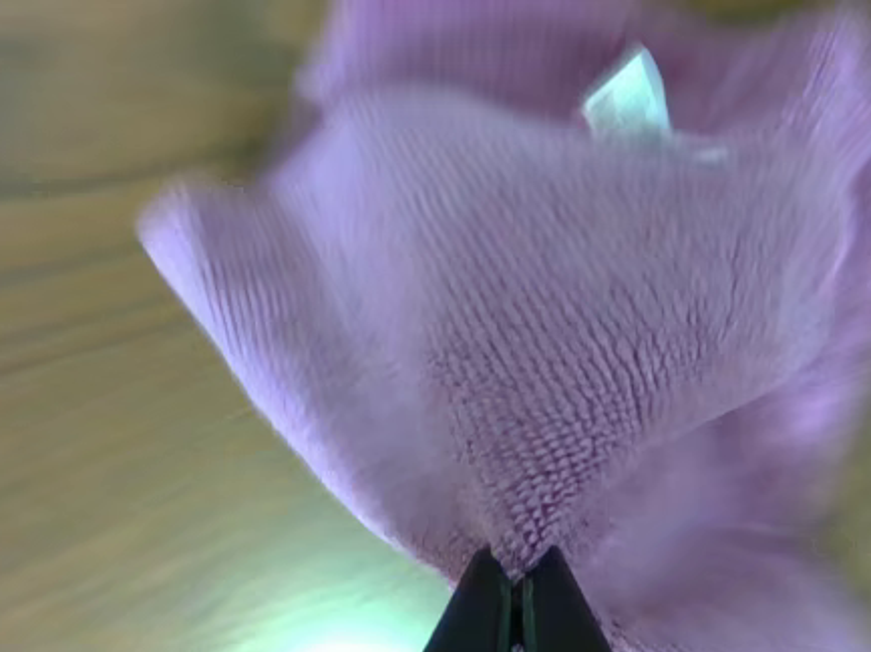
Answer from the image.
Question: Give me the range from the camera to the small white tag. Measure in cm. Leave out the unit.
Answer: 19.5

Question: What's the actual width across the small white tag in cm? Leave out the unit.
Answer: 2.2

